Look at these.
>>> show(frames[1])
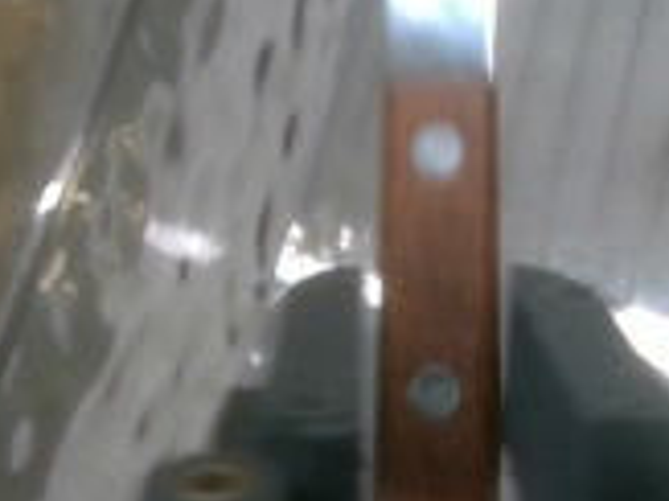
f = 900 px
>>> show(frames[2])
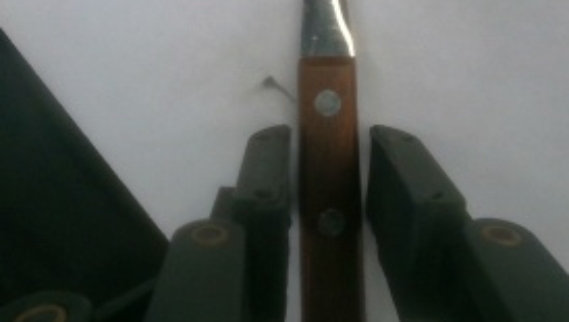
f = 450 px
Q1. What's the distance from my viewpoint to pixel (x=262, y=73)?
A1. 11.2cm

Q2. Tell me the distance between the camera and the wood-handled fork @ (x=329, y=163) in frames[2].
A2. 8.9cm

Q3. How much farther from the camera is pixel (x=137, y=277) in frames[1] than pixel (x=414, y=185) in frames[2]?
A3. 5.7cm

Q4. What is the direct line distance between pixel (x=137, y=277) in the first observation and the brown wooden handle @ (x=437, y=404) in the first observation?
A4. 6.0cm

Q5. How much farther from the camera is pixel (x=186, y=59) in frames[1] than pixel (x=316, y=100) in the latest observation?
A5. 4.3cm

